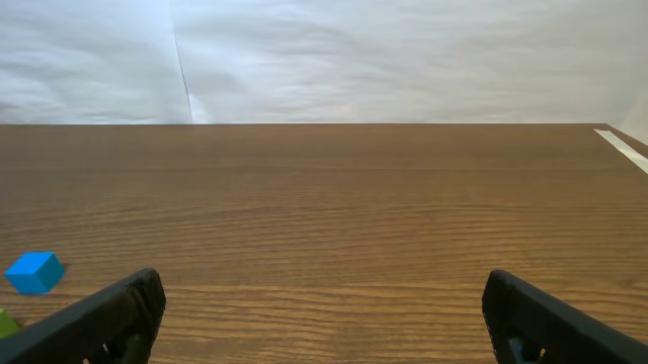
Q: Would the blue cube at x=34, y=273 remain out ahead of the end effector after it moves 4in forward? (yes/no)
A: Yes.
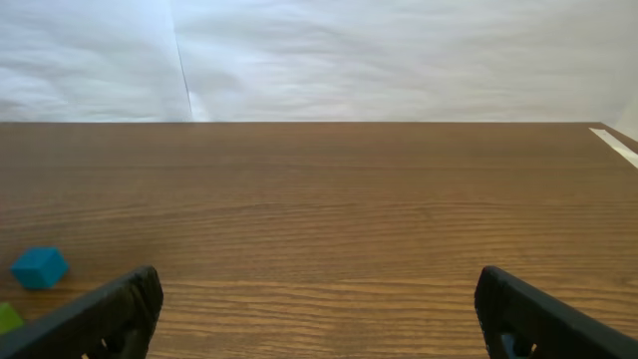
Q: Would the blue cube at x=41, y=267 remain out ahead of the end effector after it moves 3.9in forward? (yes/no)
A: Yes.
